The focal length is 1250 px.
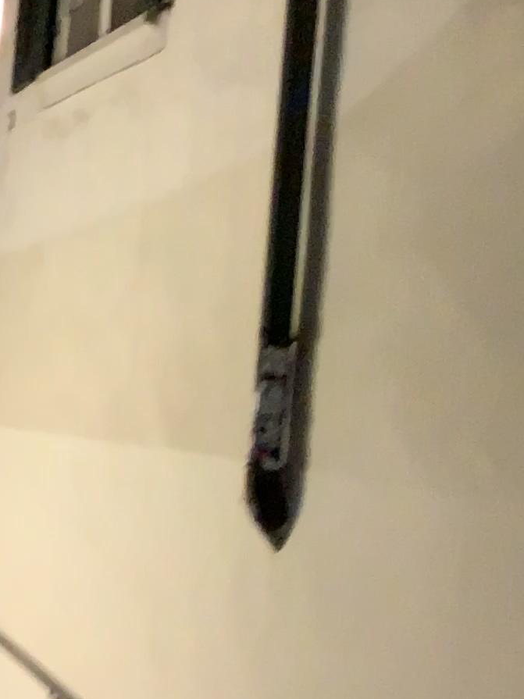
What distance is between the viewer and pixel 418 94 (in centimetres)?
322

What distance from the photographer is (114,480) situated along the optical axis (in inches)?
196

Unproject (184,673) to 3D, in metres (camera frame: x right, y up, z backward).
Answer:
(-0.26, -1.09, -4.21)

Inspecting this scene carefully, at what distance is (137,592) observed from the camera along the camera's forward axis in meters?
4.66

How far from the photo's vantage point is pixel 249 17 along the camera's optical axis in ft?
13.6

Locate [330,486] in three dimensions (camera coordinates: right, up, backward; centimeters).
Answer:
(19, -38, -347)

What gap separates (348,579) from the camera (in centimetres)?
333

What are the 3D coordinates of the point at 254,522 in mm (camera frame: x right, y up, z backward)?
(-23, -511, -3742)

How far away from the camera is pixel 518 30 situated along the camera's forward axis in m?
2.85

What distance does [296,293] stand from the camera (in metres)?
3.59

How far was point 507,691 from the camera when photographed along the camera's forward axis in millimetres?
2712

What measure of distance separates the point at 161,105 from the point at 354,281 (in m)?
1.76

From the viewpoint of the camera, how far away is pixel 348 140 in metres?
3.53
